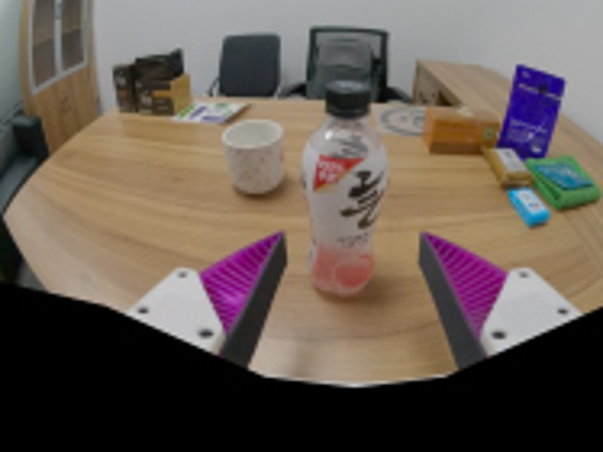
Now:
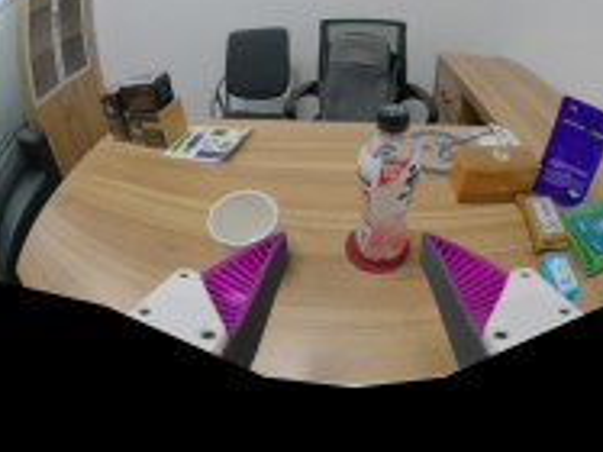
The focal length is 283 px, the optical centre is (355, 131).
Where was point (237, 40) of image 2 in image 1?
[230, 44]
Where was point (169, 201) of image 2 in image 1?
[176, 149]
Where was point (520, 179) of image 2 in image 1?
[483, 132]
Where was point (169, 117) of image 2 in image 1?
[178, 88]
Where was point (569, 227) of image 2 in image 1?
[532, 171]
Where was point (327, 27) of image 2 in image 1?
[316, 34]
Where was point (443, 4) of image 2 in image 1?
[423, 18]
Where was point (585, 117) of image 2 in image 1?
[538, 82]
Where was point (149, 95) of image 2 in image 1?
[164, 65]
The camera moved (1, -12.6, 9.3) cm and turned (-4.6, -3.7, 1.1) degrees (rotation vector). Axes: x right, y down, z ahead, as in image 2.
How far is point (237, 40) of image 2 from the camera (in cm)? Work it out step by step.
In image 1: (230, 44)
Lens distortion: too large to triangulate
Estimated depth: about 142.6 cm
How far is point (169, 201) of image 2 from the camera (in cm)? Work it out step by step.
In image 1: (176, 149)
Lens distortion: too large to triangulate
Estimated depth: about 42.4 cm
